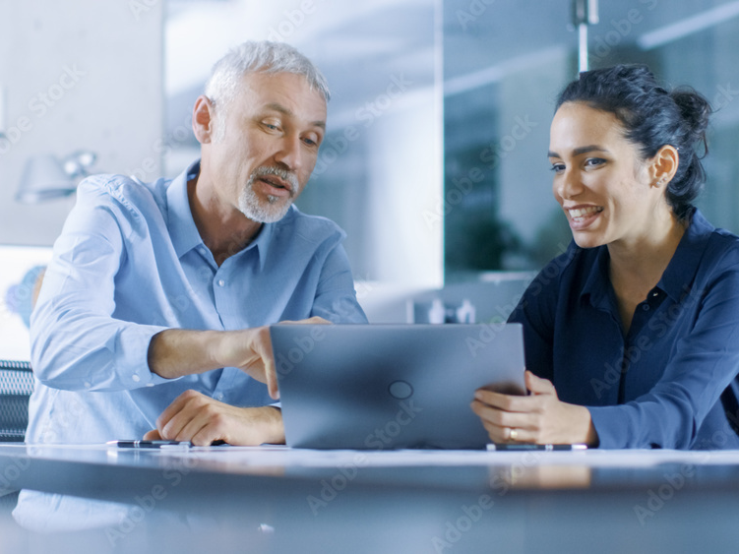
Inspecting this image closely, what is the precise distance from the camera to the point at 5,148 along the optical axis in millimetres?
4024

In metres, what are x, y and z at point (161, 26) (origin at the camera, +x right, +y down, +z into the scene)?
(-0.94, -1.14, 4.14)

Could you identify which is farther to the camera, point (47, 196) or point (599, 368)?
point (47, 196)

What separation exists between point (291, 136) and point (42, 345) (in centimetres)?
63

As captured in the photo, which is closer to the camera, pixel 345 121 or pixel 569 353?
pixel 569 353

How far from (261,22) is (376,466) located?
3.62m

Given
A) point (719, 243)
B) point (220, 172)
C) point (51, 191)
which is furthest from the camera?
point (51, 191)

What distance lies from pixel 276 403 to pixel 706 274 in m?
0.76

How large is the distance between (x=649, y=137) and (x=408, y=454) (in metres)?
0.96

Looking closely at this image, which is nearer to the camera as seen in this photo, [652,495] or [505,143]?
[652,495]

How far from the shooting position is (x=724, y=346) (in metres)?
1.38

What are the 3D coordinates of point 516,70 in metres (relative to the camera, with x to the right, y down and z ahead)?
(0.69, -0.98, 4.23)

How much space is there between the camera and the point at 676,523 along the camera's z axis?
2.02 ft

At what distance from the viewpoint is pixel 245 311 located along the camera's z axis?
173 cm

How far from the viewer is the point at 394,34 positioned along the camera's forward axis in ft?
13.8

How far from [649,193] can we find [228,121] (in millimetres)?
841

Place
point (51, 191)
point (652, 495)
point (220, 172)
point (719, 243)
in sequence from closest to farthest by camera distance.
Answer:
point (652, 495), point (719, 243), point (220, 172), point (51, 191)

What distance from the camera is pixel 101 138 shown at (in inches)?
161

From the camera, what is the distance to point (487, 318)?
4.15 metres

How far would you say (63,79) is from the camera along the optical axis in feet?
13.4

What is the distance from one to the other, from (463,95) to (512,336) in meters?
3.40

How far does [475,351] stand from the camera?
101 centimetres

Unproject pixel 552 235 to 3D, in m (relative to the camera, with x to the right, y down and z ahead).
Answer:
(0.86, -0.19, 4.20)
